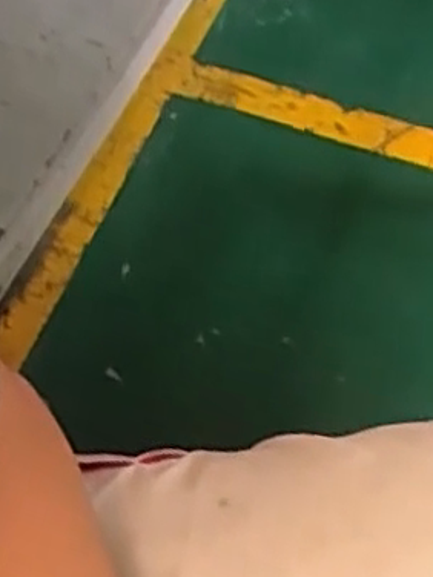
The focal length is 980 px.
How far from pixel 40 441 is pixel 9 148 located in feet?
2.915

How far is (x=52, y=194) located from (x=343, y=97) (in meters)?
0.508

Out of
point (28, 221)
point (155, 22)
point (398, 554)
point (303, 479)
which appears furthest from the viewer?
point (155, 22)

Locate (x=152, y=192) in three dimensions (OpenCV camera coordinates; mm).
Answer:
(-92, -138, 1402)

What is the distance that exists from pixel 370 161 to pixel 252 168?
0.546ft

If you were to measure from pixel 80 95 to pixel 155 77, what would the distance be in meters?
0.170

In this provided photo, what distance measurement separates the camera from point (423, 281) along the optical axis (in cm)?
131.9

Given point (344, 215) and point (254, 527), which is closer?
point (254, 527)

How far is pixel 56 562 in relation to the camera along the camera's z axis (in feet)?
1.289

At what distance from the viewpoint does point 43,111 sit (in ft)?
4.277

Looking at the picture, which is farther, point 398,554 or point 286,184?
point 286,184

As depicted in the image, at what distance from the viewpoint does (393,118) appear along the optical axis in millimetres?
1378

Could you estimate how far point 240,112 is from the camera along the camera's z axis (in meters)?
1.406

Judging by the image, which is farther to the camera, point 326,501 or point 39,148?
point 39,148

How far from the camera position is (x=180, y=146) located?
1.414 metres

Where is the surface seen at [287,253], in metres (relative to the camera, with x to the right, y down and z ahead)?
(0.100, -0.049, 1.376)

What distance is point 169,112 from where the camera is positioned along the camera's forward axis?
4.674 feet

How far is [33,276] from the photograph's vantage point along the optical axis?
1.268 meters

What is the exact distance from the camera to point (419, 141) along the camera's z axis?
137.6 centimetres

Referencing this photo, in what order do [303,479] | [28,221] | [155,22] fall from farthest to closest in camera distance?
1. [155,22]
2. [28,221]
3. [303,479]

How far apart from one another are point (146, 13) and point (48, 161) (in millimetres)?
279

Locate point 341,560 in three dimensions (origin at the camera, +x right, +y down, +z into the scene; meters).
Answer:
(0.050, 0.110, 0.396)

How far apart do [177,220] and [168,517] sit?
3.172 ft
